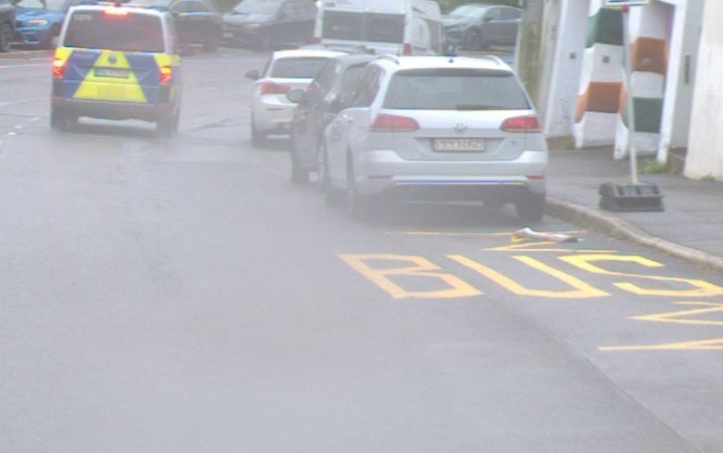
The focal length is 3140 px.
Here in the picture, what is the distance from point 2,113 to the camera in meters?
46.9

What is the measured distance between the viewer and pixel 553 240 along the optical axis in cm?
2506

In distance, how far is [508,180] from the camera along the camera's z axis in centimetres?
2702

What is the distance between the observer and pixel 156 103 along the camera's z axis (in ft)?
155

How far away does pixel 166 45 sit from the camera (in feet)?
155

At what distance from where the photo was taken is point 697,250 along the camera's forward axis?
2331 centimetres

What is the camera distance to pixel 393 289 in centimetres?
2010

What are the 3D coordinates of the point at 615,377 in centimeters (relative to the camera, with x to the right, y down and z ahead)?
(123, 72, 1524)

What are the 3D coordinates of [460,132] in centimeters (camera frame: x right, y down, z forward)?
(85, -80, 2703)

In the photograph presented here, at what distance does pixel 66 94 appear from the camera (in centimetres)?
4695

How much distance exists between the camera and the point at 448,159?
1064 inches
